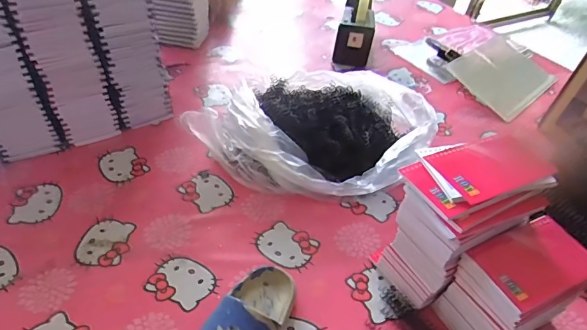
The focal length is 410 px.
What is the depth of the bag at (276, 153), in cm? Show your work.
Endpoints: (181, 122), (439, 122)
Physical size ≈ 43.3 cm
Apparent size = 439 - 181 = 258 px
Distance from the camera = focal length · physical size / apparent size = 410 · 43.3 / 258 = 68.8 cm
